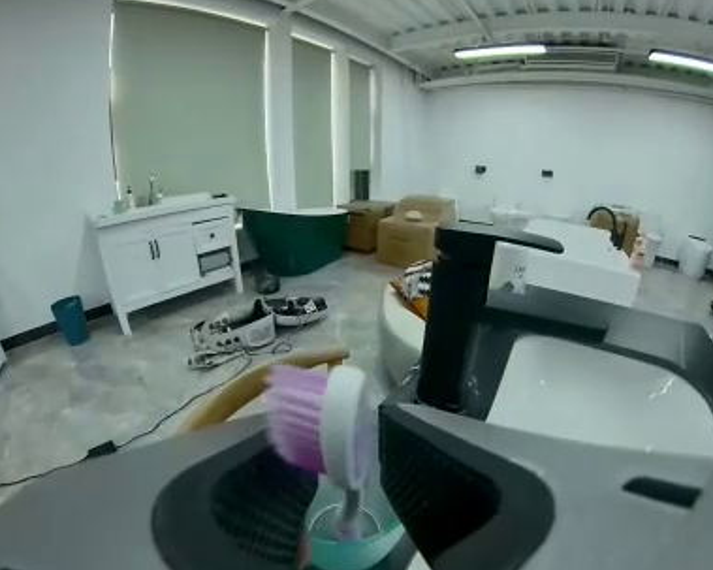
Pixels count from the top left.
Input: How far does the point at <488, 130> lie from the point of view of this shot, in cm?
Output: Around 414.4 cm
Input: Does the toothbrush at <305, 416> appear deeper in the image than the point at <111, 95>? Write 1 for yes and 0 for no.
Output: 0
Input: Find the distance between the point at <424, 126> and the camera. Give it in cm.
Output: Around 471.4 cm
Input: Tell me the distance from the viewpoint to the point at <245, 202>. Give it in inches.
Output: Around 103.2 in
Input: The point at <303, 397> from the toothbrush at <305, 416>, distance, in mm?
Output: Around 5 mm
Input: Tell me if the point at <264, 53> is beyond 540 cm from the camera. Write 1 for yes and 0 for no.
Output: 0
